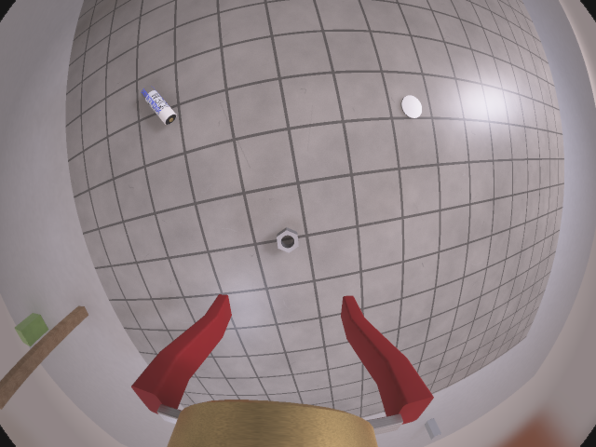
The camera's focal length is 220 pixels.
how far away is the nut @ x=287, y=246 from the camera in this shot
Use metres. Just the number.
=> 0.210
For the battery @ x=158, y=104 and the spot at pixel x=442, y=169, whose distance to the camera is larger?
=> spot at pixel x=442, y=169
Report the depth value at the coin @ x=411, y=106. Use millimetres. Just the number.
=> 183
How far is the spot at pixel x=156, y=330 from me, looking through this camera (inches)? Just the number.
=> 9.5
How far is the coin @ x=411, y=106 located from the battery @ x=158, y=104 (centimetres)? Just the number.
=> 24.5
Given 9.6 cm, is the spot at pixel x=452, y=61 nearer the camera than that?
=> No
